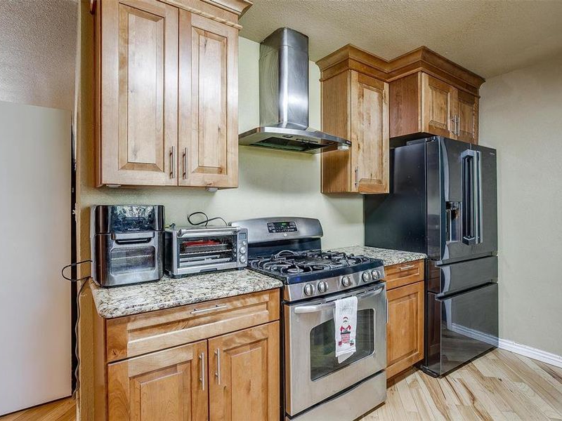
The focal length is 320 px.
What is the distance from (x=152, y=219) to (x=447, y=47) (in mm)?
2425

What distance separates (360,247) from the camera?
2.86 m

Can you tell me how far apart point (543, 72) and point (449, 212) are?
1.50 m

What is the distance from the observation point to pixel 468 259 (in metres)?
2.61

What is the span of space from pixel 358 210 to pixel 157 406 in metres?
2.18

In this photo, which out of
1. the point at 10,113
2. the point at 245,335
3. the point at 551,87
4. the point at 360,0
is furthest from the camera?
the point at 551,87

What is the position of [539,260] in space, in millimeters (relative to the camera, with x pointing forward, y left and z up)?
(2699, -2214, -431)

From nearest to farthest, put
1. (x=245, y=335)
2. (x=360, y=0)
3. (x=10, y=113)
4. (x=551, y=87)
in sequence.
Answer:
1. (x=245, y=335)
2. (x=360, y=0)
3. (x=10, y=113)
4. (x=551, y=87)

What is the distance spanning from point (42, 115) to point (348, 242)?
8.41 ft

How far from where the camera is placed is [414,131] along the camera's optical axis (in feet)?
8.27

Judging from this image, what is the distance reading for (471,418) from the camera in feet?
6.37

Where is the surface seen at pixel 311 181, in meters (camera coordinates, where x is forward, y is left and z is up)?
(2.62, -0.25, 0.24)

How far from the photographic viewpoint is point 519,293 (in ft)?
9.23

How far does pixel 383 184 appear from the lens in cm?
264

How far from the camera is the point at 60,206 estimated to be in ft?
7.56

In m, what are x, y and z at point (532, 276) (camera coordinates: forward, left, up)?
(2.74, -2.19, -0.58)

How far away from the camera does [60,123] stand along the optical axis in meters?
2.34

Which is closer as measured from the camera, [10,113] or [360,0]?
[360,0]

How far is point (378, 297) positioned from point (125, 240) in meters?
1.48

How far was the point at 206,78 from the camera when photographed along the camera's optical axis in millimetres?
1733

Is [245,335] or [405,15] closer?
[245,335]

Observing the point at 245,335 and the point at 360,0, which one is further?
the point at 360,0

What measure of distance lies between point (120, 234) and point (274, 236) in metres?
1.04
